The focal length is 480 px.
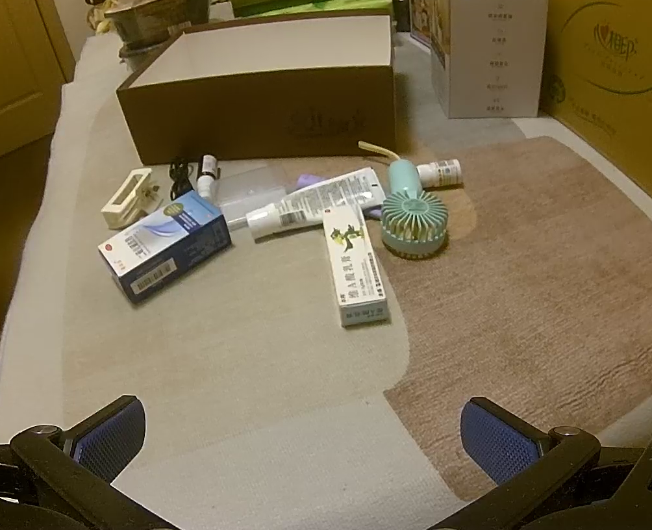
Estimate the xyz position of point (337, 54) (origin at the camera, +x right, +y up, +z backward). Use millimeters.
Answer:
(21, 329, -712)

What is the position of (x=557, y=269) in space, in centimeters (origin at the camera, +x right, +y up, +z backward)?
(21.7, -0.3, -42.0)

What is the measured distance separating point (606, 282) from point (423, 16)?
0.621 metres

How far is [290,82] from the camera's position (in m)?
0.519

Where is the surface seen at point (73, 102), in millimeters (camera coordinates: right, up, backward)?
(-512, 339, -864)

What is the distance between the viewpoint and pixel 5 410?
364 mm

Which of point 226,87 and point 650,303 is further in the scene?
point 226,87

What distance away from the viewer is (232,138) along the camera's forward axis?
22.82 inches

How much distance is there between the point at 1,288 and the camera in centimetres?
121.4

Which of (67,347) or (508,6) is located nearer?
(67,347)

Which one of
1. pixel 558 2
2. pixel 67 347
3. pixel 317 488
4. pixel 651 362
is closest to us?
pixel 317 488

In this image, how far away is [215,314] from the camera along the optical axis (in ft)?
1.393

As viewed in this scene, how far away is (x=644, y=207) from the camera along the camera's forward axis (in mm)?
470

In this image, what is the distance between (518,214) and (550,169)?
10.5cm

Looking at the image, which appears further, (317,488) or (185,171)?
(185,171)

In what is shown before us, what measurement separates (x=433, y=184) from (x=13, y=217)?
5.088ft

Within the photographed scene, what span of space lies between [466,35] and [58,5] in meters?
1.800

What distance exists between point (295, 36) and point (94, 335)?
540 mm

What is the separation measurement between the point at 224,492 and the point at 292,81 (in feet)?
1.388

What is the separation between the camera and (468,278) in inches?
16.76

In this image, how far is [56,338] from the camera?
422 mm

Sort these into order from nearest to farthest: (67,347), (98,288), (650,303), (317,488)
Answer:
1. (317,488)
2. (650,303)
3. (67,347)
4. (98,288)

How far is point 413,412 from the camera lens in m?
0.337
